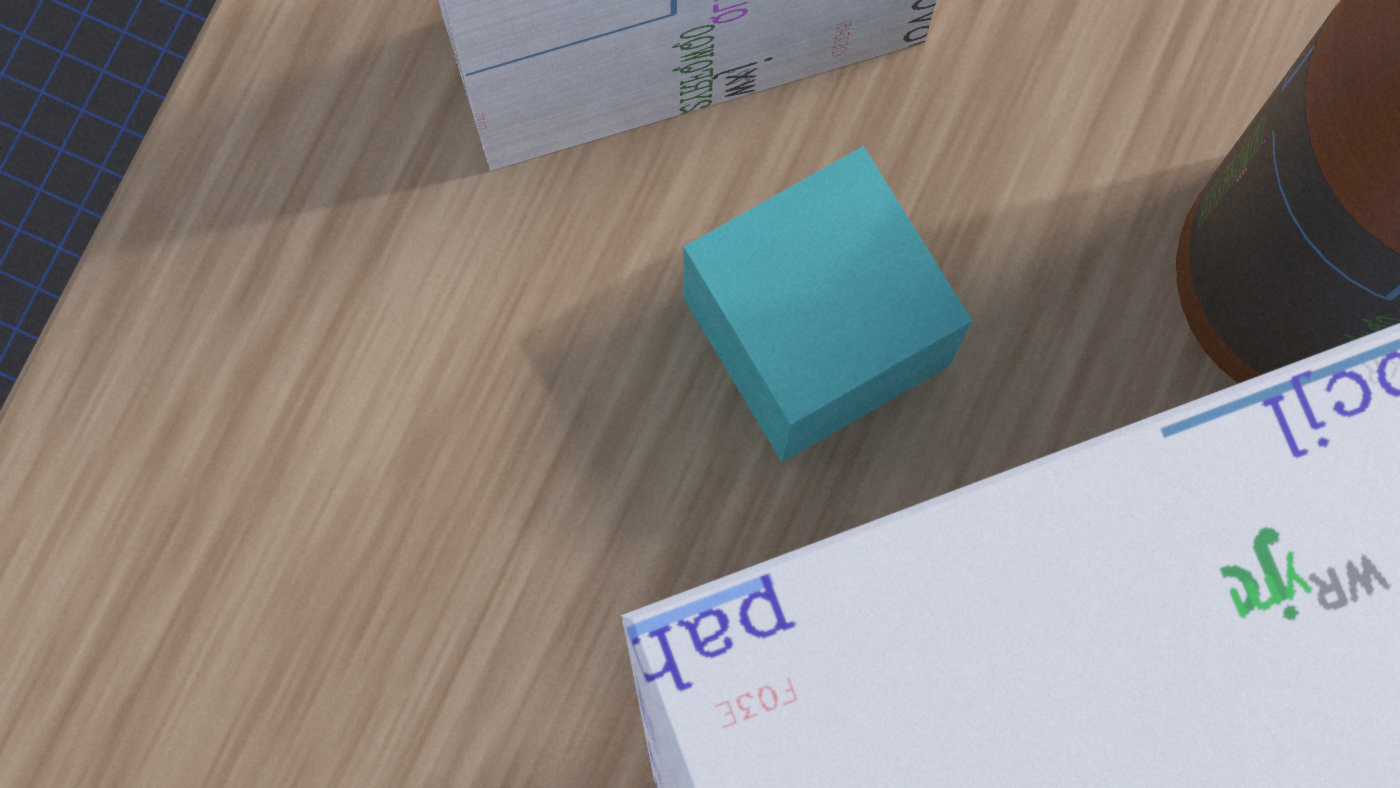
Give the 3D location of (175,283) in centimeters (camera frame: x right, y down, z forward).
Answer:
(-11.6, -2.4, 53.9)

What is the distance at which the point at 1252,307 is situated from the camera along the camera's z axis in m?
0.495

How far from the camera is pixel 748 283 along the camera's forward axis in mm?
496

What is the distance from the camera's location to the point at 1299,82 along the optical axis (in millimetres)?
437

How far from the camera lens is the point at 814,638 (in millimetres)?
226

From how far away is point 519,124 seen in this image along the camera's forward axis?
52.0 centimetres

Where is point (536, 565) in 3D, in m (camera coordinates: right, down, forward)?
(-0.035, 0.037, 0.527)

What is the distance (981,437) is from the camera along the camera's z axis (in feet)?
1.751

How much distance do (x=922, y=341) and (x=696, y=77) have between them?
80 millimetres

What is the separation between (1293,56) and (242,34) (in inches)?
9.34

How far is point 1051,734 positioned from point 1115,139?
34.1cm

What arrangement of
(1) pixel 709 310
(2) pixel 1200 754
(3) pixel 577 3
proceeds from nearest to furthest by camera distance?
(2) pixel 1200 754, (3) pixel 577 3, (1) pixel 709 310

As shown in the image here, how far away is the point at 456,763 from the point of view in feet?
1.701

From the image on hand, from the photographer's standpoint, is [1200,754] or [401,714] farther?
[401,714]

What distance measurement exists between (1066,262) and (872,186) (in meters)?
0.063

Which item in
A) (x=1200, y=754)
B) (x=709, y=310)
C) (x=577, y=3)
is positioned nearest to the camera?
(x=1200, y=754)

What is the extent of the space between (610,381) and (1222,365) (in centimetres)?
13.4

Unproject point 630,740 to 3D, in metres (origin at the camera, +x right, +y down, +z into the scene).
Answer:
(-0.015, 0.074, 0.520)

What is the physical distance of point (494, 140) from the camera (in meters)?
0.525

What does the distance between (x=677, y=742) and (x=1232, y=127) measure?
35.9 centimetres

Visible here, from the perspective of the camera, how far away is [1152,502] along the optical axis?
22.9 cm
